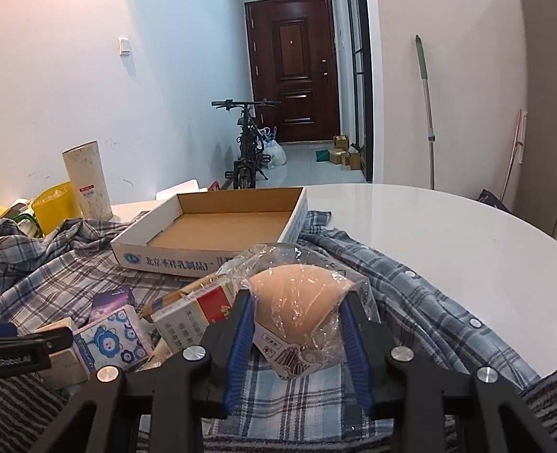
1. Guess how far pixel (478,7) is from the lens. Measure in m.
Approximately 0.977 metres
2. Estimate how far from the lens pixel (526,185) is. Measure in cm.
Approximately 130.3 centimetres
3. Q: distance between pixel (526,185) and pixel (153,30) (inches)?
Approximately 96.3 inches
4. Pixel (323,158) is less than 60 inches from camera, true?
Nope
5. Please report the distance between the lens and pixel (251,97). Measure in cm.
Approximately 383.8 centimetres
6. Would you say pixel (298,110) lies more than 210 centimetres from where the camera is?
Yep
